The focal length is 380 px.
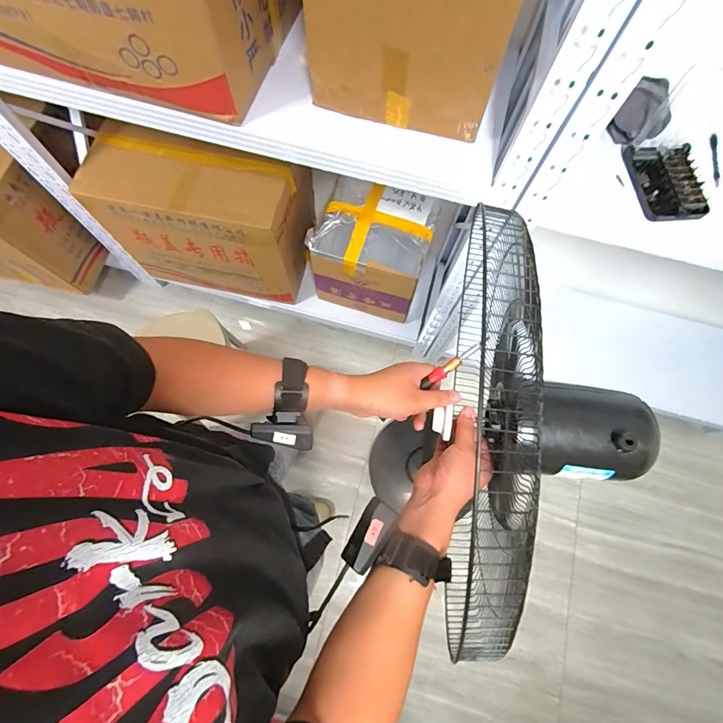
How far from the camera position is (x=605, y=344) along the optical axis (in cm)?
168.9

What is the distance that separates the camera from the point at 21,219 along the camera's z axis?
44.66 inches

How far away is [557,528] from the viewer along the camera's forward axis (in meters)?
1.344

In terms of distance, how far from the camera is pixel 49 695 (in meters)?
0.169

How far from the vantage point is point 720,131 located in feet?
2.415

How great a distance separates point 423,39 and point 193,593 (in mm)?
748

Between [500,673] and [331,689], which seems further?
[500,673]

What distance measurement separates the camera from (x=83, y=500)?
0.721 feet

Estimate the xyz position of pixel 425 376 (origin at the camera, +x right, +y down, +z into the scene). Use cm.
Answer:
(7.9, 1.8, 46.0)

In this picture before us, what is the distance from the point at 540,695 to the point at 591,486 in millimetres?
689

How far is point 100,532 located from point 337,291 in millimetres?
1169

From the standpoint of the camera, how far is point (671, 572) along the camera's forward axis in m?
1.291

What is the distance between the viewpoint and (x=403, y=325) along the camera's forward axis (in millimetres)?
1414

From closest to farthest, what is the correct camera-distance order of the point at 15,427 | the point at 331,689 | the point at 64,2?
the point at 15,427 → the point at 331,689 → the point at 64,2

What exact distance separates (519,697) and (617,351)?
1.354m

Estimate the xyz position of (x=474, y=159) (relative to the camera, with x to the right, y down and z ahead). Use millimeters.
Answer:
(217, -390, 727)

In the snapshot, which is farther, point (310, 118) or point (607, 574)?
point (607, 574)

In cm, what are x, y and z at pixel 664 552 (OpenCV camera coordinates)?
(105.4, 66.6, 130.8)

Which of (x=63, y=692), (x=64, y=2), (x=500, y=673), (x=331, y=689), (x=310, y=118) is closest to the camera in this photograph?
(x=63, y=692)

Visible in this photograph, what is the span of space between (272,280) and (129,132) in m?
0.561

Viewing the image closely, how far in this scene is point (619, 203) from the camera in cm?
69.7

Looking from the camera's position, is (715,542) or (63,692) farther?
(715,542)

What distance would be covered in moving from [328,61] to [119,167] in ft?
2.527
